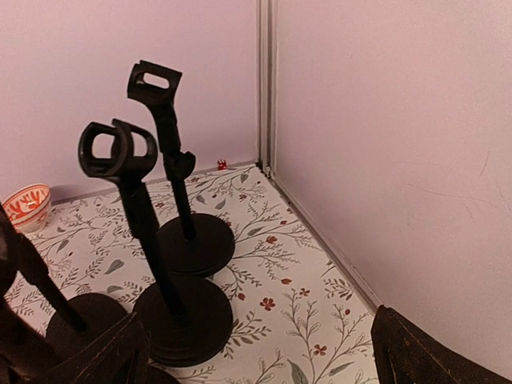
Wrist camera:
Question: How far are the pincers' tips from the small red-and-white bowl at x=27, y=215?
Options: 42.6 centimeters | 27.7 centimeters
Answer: 42.6 centimeters

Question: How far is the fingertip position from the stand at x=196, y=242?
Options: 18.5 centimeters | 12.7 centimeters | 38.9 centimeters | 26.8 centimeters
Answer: 26.8 centimeters

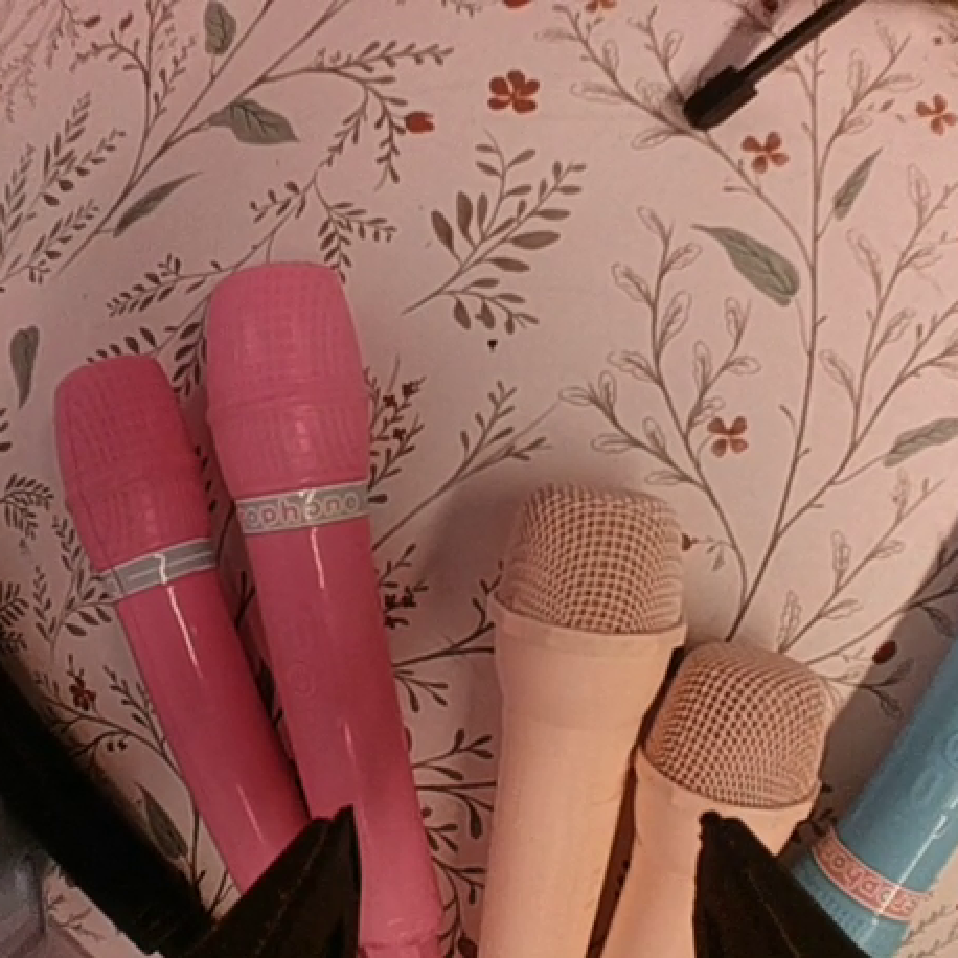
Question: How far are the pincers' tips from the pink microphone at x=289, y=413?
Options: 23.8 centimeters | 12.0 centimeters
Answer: 12.0 centimeters

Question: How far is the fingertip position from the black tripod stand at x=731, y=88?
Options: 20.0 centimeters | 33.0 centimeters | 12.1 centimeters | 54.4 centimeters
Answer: 20.0 centimeters

